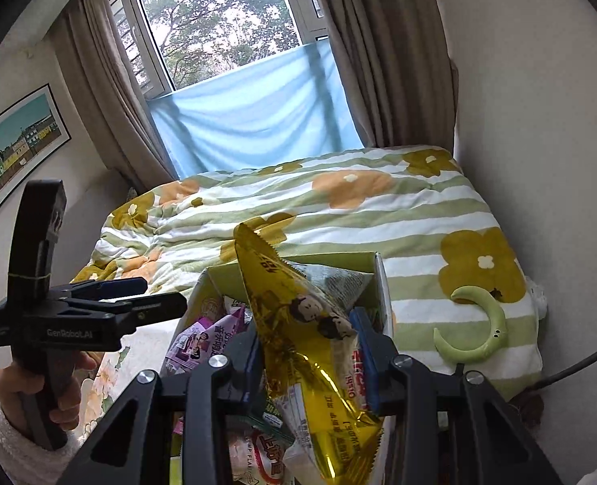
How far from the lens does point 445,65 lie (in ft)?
2.56

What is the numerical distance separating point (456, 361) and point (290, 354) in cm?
47.6

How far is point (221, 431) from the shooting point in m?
0.05

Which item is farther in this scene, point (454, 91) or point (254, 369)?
point (454, 91)

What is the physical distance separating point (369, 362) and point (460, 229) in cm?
70.2

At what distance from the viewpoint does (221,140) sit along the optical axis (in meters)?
1.45

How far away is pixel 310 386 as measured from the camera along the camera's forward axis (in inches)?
3.33

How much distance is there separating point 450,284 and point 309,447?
57.5cm

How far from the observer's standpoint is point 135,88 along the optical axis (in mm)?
1060

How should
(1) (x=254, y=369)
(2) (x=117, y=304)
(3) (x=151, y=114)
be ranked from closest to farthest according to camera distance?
(1) (x=254, y=369), (2) (x=117, y=304), (3) (x=151, y=114)

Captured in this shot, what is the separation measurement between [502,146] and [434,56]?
57.1 centimetres

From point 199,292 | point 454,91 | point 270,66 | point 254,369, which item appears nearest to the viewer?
point 254,369

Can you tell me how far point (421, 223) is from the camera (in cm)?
69.4

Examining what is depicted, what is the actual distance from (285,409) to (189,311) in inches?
10.14

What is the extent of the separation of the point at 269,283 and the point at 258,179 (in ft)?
3.69

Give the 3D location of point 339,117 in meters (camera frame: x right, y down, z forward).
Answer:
(0.228, -0.728, 1.291)

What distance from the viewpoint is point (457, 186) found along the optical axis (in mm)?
732

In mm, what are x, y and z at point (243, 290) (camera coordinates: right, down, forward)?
(-82, 71, 358)

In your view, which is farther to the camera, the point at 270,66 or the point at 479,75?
the point at 270,66

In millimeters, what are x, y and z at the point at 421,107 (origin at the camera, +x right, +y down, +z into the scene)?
(628, -712, 1027)

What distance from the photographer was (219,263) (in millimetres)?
834

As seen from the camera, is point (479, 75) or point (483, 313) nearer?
point (483, 313)

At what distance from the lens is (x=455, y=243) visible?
23.22 inches
